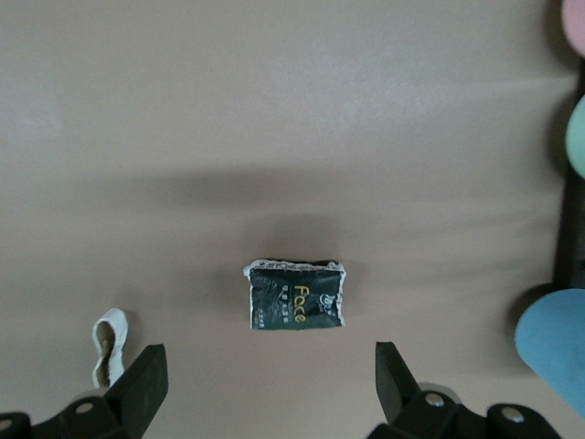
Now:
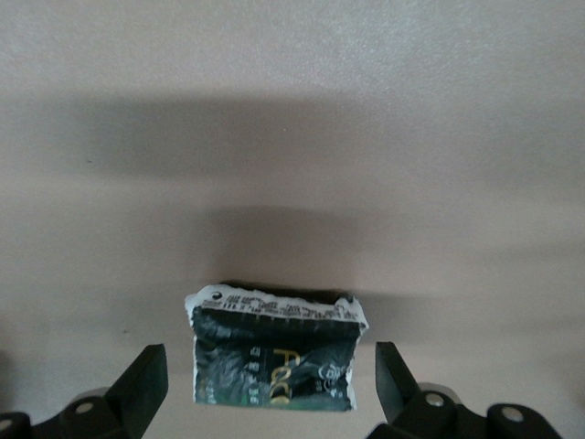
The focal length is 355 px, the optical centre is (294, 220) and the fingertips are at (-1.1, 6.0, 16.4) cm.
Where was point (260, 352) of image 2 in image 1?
[287, 288]
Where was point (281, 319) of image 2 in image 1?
[297, 271]
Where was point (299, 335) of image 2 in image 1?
[308, 278]
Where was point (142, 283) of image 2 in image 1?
[218, 263]
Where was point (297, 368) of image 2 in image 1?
[308, 297]
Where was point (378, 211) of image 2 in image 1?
[349, 212]
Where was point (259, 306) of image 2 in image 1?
[285, 266]
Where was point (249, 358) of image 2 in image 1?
[282, 292]
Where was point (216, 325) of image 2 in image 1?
[262, 276]
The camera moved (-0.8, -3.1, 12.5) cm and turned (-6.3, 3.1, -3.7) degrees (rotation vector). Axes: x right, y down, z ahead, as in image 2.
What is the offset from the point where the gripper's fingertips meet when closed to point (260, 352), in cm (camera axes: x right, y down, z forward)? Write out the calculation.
In image 1: (287, 288)
Lens distortion: small
Without the rotation = (287, 288) rotated by (6.3, -3.1, 3.7) degrees = (265, 247)
Parallax in y = 247 − 352 = -105 px
Pixels from centre = 247 − 220 = 27 px
Depth = (focal length × move down − pixels from centre × move ahead) ÷ parallax = (355 × (-3.1) − 27 × 12.5) ÷ (-105) = (-1100.5 − 337.5) ÷ (-105) = -1438 ÷ (-105) = 13.7 cm
Right of the camera = (x − centre x) × depth ÷ focal length = (260 − 294) × 13.7 ÷ 355 = -1.3 cm
Down from the camera = (y − centre y) × depth ÷ focal length = (352 − 220) × 13.7 ÷ 355 = 5.1 cm
From the fingertips = (right, down, depth) − fingertips = (-1.3, 5.1, 13.7) − (-1.1, 6.0, 16.4) = (-0.2, -0.9, -2.7) cm
Is that point where the fingertips would close? maybe
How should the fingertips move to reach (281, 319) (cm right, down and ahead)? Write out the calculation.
In image 1: (297, 271)
Lens distortion: small
Without the rotation = (297, 271) rotated by (6.3, -3.1, 3.7) degrees = (276, 231)
Parallax in y = 231 − 319 = -88 px
Pixels from centre = 231 − 220 = 11 px
Depth = (focal length × move down − pixels from centre × move ahead) ÷ parallax = (355 × (-3.1) − 11 × 12.5) ÷ (-88) = (-1100.5 − 137.5) ÷ (-88) = -1238 ÷ (-88) = 14.1 cm
Right of the camera = (x − centre x) × depth ÷ focal length = (281 − 294) × 14.1 ÷ 355 = -0.5 cm
Down from the camera = (y − centre y) × depth ÷ focal length = (319 − 220) × 14.1 ÷ 355 = 3.9 cm
From the fingertips = (right, down, depth) − fingertips = (-0.5, 3.9, 14.1) − (-1.1, 6.0, 16.4) = (0.6, -2.1, -2.3) cm
Is that point where the fingertips would close? no
